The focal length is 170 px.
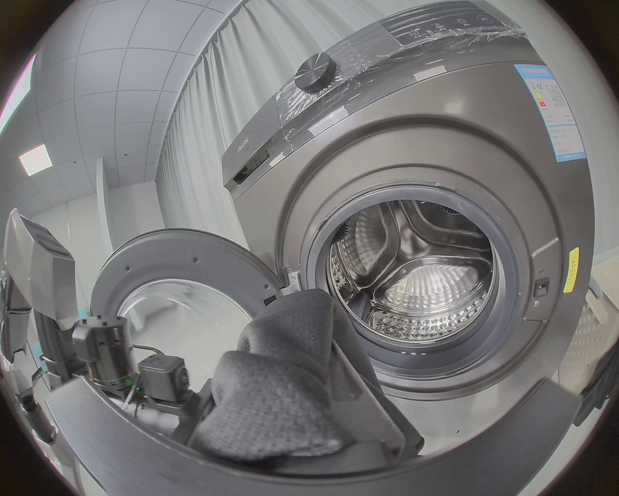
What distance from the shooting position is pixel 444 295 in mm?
399

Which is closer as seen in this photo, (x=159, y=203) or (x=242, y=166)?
(x=242, y=166)

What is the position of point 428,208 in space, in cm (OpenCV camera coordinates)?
(31.0, -10.1, 37.8)

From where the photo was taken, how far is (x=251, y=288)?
0.278 metres

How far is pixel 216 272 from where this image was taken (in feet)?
0.845

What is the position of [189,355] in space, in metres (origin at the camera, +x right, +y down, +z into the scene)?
(-0.226, 0.203, 0.238)

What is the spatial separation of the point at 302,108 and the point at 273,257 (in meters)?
0.261

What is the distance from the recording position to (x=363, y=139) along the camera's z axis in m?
0.172

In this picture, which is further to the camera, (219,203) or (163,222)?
(163,222)

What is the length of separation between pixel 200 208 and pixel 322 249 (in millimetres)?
1831

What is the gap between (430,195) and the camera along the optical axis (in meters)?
0.151

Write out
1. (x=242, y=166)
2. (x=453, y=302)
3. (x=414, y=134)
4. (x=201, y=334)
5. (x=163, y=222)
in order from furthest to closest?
(x=163, y=222), (x=453, y=302), (x=242, y=166), (x=201, y=334), (x=414, y=134)

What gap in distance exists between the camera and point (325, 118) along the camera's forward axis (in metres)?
0.180

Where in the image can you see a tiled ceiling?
(115, 77)

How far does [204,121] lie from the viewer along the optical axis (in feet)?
3.915

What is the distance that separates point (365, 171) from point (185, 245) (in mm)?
292

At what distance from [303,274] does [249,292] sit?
4.03 inches

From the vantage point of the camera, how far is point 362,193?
7.75 inches
